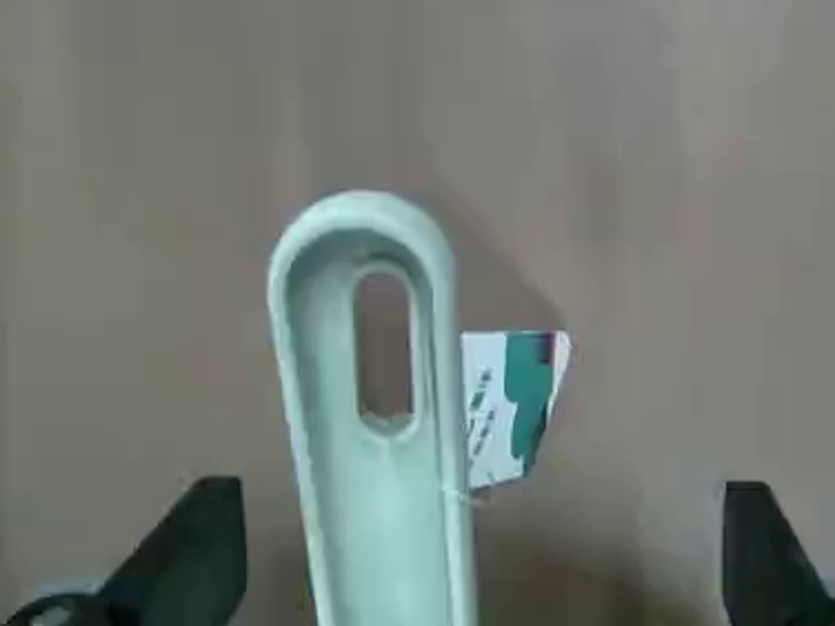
**Question:** By how much should the gripper move forward to bring its tips level with the small tag located at (514, 371)? I need it in cm. Answer in a sentence.
**Answer:** Moving straight along its axis, the tool tip reaches the level of the small tag located at (514, 371) after 7.3 centimeters.

**Question:** you're the gripper. is the dustpan located at (380, 482) less than 1 centimeter from your fingertips? Yes or no?
**Answer:** no

